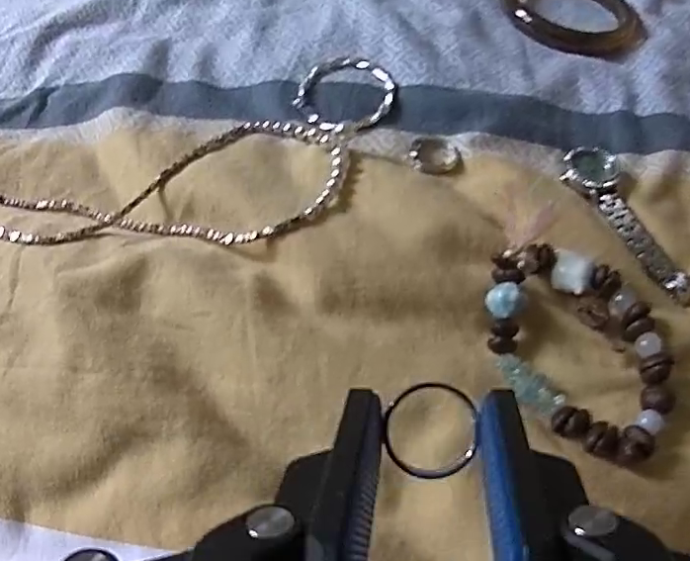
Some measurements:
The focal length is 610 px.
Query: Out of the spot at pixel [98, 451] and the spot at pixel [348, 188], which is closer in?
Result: spot at pixel [98, 451]
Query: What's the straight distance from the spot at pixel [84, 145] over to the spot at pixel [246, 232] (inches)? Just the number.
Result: 3.8
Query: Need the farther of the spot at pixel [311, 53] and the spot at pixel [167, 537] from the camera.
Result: spot at pixel [311, 53]
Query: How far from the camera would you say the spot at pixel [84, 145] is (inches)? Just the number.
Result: 9.6
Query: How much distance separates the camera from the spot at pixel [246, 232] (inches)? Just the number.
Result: 8.2
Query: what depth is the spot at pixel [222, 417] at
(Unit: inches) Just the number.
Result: 6.8
